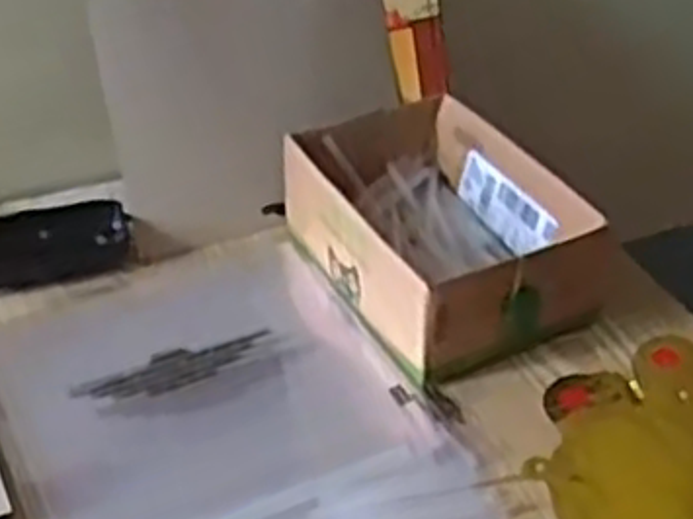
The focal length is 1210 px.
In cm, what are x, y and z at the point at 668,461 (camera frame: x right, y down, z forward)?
(16.5, 10.4, 61.0)

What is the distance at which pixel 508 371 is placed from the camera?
0.695 meters

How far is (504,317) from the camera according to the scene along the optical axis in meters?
0.672

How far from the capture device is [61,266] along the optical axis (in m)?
0.776

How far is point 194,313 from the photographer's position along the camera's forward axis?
742mm

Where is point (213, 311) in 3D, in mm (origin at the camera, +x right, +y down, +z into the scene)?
(-80, 31, 746)

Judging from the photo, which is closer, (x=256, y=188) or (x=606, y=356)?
(x=606, y=356)

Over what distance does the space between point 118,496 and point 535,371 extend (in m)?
0.241

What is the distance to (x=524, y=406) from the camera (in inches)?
26.22

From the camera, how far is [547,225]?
2.409ft

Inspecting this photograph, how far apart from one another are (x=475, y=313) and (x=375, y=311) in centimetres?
6.7

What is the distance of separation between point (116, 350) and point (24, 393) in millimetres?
58

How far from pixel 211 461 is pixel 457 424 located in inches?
5.15

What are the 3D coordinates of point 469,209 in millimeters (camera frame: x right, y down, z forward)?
(81, -33, 789)

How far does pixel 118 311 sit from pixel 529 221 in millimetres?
258

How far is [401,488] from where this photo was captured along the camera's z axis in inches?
24.01

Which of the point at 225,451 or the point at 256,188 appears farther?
the point at 256,188

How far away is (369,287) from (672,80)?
45.9 cm

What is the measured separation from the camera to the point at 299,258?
79.0cm

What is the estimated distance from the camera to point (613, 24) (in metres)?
1.000
